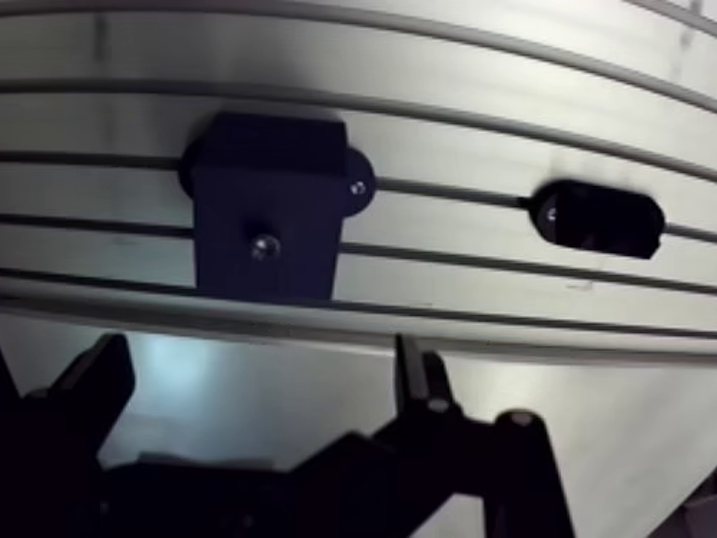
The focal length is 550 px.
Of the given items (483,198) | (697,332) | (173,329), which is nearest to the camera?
(483,198)

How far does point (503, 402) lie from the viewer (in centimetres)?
44.4

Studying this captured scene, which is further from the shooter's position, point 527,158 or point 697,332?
point 697,332

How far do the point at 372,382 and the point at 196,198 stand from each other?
0.747ft

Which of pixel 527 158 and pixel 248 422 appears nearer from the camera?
pixel 527 158

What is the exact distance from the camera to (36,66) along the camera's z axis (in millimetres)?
272

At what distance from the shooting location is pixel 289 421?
0.452 meters

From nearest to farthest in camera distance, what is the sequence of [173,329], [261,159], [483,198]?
1. [261,159]
2. [483,198]
3. [173,329]

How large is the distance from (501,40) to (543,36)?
2.4cm

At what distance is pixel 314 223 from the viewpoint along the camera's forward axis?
10.56 inches

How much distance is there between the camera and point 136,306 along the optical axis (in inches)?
15.20

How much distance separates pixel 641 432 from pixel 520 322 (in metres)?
0.225

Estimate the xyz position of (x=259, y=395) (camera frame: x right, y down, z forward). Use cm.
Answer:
(-7.9, 10.2, 42.9)

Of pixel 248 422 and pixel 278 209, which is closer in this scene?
pixel 278 209

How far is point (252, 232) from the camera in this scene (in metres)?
0.269

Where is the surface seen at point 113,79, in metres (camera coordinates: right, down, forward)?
(-0.144, -0.113, 0.287)

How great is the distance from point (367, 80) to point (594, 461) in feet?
1.486

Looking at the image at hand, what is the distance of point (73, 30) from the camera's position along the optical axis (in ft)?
0.860

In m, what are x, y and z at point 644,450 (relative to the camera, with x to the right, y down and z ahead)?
(0.311, 0.195, 0.514)

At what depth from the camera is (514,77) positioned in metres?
0.294

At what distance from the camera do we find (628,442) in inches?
19.83

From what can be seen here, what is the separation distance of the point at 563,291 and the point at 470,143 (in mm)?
145

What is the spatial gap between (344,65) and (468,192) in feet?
0.384
